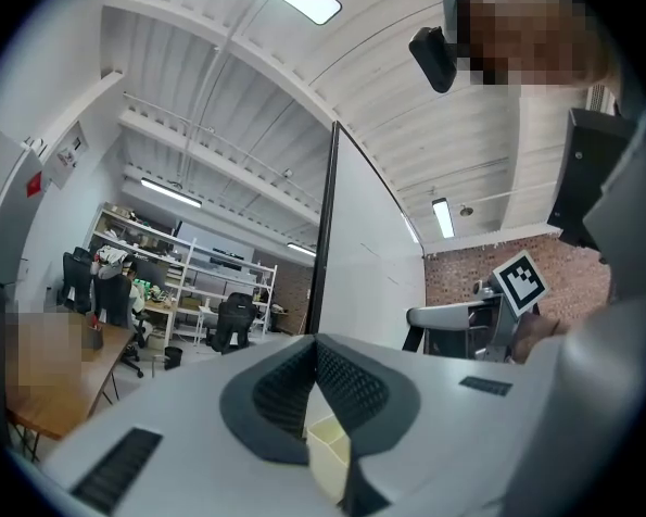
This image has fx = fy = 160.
The distance between the lens and the point at <444, 254> is 3.43 m.
From where the picture was taken, the point at <443, 158> is about 1.74 m away.
The point at <374, 154> and the point at <443, 158> sit about 0.98 m from each other.
In the real scene, the point at <301, 117> and the point at <444, 254> are separated by 4.00 m, point to point.
In this image, the depth of the point at <191, 251> is roughly 2.86 m.
The point at <301, 117> sits 1.52 m from the camera.
In the real scene, the point at <282, 214> and the point at <192, 180> are separated by 2.16 m, point to point.
